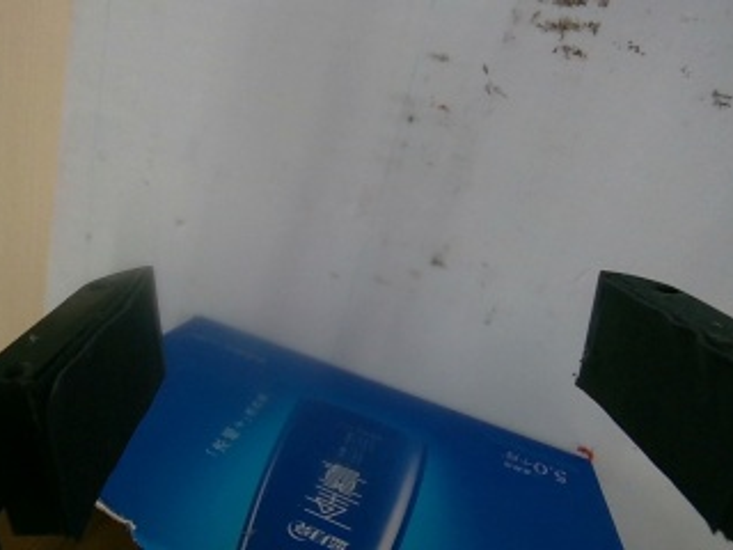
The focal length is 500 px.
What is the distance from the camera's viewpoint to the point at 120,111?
282mm

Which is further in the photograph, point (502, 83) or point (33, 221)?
point (33, 221)

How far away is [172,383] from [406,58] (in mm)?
197

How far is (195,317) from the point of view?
302mm

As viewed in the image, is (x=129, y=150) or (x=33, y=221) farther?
(x=33, y=221)

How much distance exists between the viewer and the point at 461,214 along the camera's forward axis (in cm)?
26.3

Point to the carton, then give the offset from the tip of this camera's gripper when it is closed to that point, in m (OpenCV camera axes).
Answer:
(353,457), offset (-0.005, 0.072, 0.105)

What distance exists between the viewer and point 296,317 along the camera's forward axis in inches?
11.57

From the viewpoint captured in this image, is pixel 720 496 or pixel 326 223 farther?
pixel 326 223

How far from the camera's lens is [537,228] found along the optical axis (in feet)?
0.850

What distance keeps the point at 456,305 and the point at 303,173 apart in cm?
11.1

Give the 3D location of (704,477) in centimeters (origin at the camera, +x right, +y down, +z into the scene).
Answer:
(4.8, 2.9, 7.5)

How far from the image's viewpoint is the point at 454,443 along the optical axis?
0.838 feet

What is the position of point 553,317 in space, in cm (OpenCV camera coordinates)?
(9.7, 2.2, 26.8)

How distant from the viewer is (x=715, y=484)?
7.4 cm

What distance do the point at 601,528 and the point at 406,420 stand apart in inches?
3.80

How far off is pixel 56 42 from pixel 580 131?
309 millimetres

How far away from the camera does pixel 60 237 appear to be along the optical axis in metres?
0.311
